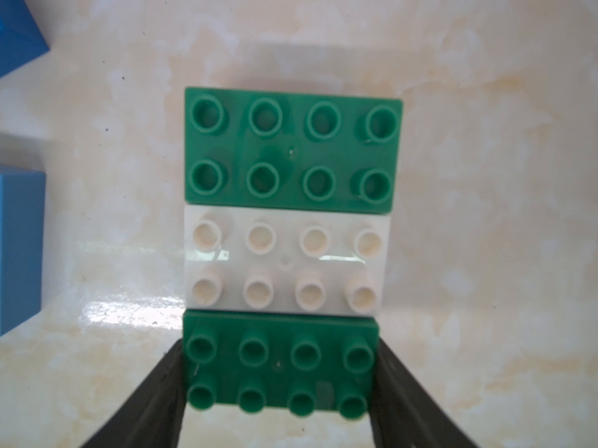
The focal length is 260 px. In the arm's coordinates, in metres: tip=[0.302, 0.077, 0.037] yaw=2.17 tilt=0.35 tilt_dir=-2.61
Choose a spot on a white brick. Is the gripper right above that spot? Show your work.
White brick: pixel (287, 259)
Spot straight below the gripper: (278, 357)
Gap right in the image: about 0.002 m
Gap up in the image: about 0.039 m
Image right, in the arm's axes = (cos(yaw), sin(yaw)) = (cos(2.17), sin(2.17)) = (-0.564, 0.826)
Image up, in the arm's axes = (-sin(yaw), cos(yaw)) = (-0.826, -0.564)
Move = gap right * image right + gap up * image up = 0.002 * (-0.564, 0.826) + 0.039 * (-0.826, -0.564) = (-0.033, -0.020) m
Target = tip + move = (0.302, 0.077) + (-0.033, -0.020) = (0.269, 0.057) m
Distance to move = sqrt((-0.033)^2 + (-0.020)^2) = 0.039 m
Lined up (within 0.02 m)? 0.039 >= 0.02, so no
